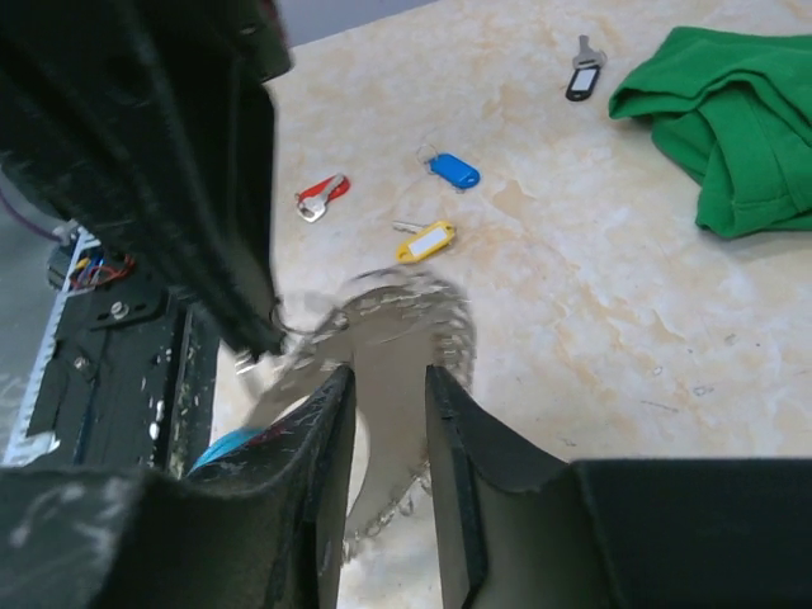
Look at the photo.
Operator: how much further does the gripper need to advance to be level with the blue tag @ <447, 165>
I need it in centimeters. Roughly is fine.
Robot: The blue tag @ <447, 165> lies ahead of the gripper tips, along the gripper axis, by 28 cm.
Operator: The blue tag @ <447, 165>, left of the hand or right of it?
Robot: To line up with the blue tag @ <447, 165>, the gripper must shift right.
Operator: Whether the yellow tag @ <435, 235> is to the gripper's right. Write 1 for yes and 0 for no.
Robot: 1
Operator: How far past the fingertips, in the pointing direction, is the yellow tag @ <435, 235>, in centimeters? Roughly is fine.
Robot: The forward offset of the yellow tag @ <435, 235> from the gripper's fingertips along the gripper's axis is 20 cm.
